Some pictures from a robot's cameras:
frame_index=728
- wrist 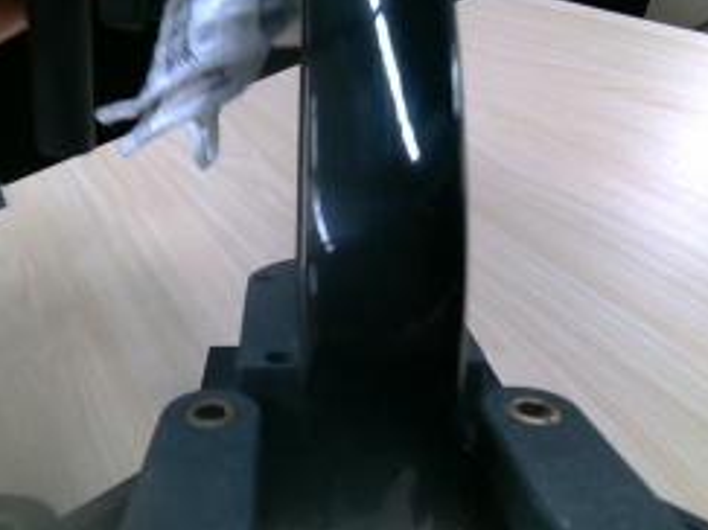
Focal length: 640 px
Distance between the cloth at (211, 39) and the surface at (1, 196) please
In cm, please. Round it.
Around 37 cm.

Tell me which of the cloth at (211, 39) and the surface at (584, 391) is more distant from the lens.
The surface at (584, 391).

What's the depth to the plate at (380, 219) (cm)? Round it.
Around 6 cm.

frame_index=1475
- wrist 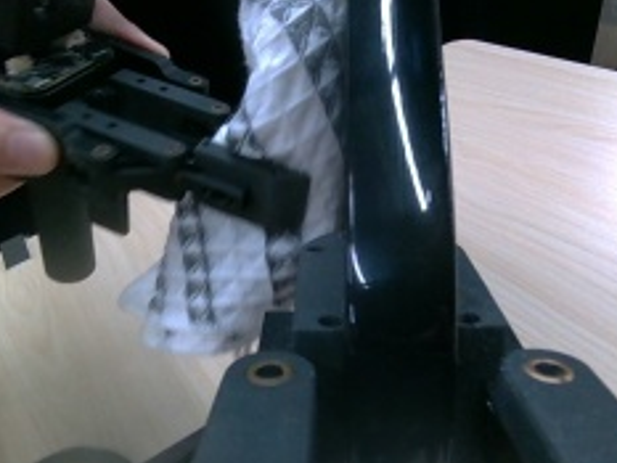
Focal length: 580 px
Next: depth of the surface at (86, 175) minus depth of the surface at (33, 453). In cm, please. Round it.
Around -12 cm.

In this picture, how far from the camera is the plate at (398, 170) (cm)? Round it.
Around 7 cm.

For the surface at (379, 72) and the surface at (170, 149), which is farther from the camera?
The surface at (170, 149).

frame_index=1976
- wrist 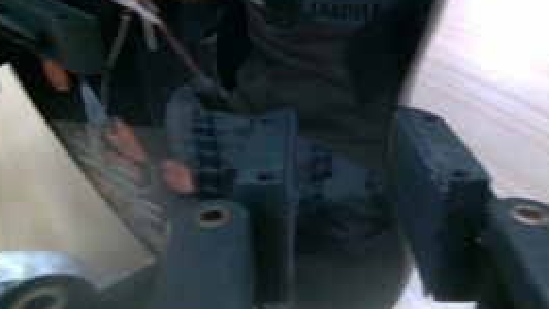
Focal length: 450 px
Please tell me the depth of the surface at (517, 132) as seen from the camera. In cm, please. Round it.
Around 25 cm.

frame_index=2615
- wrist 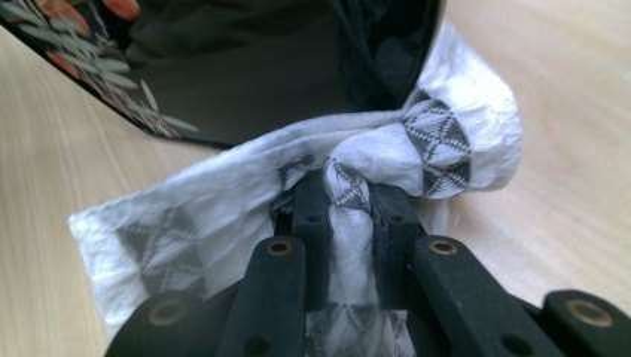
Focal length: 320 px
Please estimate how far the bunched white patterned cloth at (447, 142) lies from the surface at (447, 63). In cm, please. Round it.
Around 2 cm.

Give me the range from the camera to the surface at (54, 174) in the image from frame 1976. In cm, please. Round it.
Around 33 cm.

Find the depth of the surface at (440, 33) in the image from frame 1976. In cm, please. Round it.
Around 33 cm.

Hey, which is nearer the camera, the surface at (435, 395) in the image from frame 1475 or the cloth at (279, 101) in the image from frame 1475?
The surface at (435, 395) in the image from frame 1475.

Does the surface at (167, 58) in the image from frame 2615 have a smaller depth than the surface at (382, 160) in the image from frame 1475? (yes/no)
No.

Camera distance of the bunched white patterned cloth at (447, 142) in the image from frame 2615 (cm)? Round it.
Around 8 cm.

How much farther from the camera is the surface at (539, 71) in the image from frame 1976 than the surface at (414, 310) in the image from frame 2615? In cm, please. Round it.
21 cm.

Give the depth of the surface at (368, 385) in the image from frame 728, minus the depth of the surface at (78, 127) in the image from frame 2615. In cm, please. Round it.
-14 cm.

